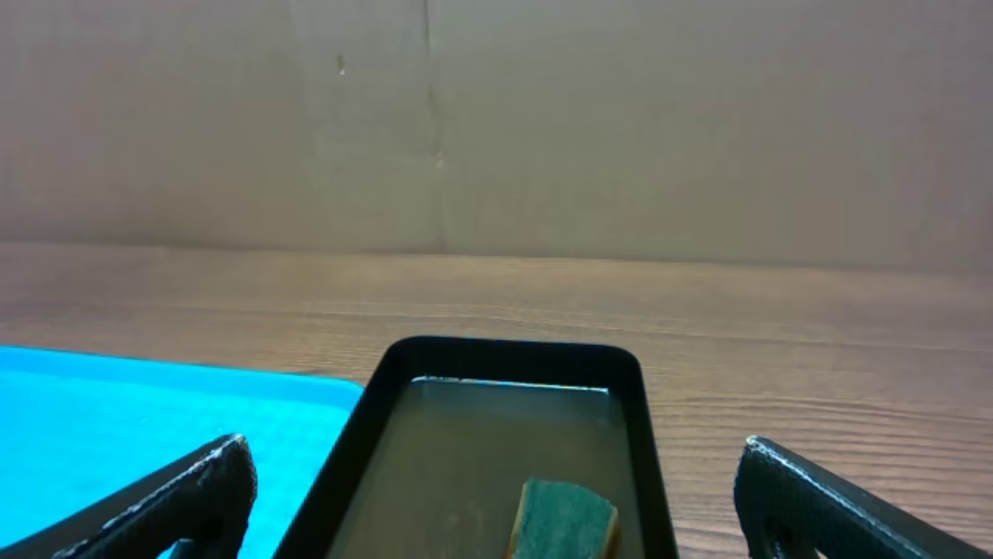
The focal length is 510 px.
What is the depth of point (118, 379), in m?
0.418
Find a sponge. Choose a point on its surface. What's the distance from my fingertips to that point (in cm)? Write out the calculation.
Where the fingertips would meet: at (491, 462), depth: about 9.5 cm
Sponge: at (567, 528), depth: about 25.3 cm
Ahead = object depth - fingertip depth = 25.3 - 9.5 = 15.8 cm
Right of the fingertips: about 3.8 cm
Down from the fingertips: about 9.2 cm
Distance = sqrt(ahead^2 + right^2 + down^2) = sqrt(15.8^2 + 3.8^2 + 9.2^2) = 18.7 cm
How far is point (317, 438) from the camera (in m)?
0.350
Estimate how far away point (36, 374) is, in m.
0.428
